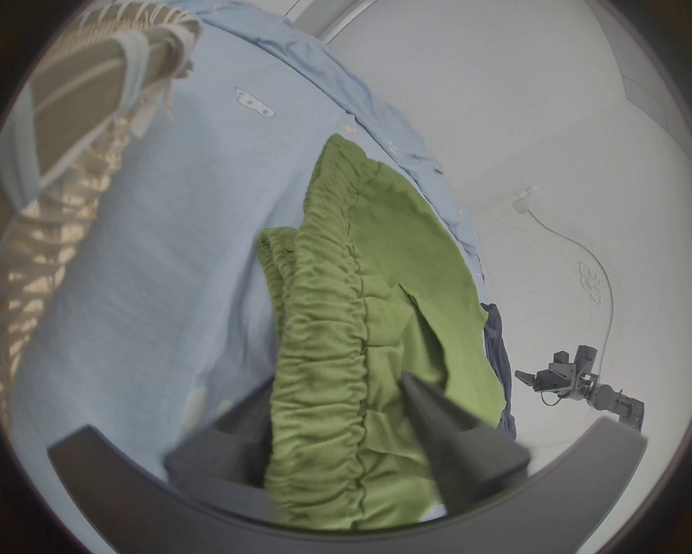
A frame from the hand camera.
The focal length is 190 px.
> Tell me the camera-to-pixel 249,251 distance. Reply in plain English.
Approximately 0.086m.
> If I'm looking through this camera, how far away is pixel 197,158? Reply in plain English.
I'd say 0.079m.
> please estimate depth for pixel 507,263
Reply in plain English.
Looks like 0.853m.
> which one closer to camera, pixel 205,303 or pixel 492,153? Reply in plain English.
Pixel 205,303, by the look of it.
